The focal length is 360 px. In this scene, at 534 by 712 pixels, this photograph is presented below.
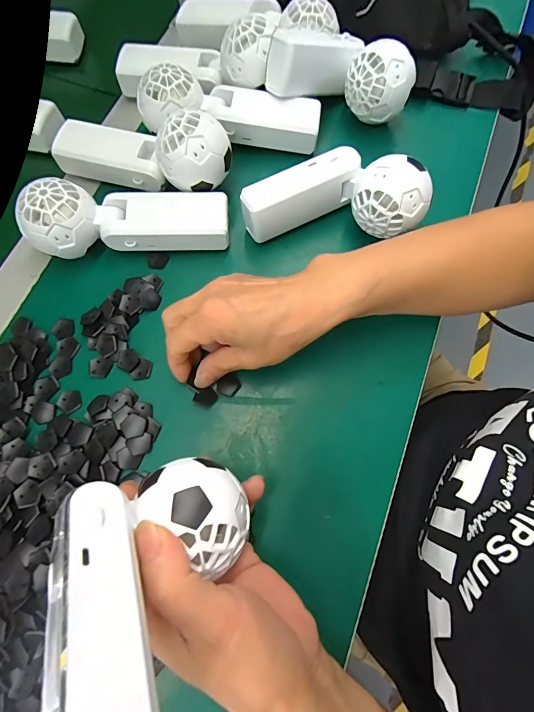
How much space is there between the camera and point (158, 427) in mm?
283

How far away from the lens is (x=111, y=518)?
0.521ft

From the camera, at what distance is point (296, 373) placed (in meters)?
0.293

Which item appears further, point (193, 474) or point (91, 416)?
point (91, 416)

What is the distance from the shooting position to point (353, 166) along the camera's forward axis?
0.302m

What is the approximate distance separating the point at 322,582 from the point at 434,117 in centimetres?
45.7

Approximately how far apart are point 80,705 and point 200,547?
0.069 m

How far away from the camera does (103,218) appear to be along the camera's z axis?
305 mm

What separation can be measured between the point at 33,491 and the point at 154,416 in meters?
0.098

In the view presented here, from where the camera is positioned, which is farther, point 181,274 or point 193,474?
point 181,274

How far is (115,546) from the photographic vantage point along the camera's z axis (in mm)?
149

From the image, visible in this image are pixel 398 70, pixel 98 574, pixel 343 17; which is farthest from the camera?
pixel 343 17

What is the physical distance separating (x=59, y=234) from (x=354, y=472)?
302 mm

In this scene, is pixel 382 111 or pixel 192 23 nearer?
pixel 382 111

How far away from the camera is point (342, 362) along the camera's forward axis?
29.2cm

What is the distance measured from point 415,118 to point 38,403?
0.461 meters

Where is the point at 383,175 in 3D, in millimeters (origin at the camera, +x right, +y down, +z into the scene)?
(91, -141, 281)

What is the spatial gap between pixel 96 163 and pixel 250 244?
0.159m

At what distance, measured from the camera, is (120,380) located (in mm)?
294

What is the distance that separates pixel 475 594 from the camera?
16.3 centimetres

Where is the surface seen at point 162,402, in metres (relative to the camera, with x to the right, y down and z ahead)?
(-0.084, 0.038, 0.290)

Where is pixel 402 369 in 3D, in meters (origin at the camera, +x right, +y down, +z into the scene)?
(0.108, 0.011, 0.285)

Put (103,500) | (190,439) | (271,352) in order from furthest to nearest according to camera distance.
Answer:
(190,439) > (271,352) > (103,500)
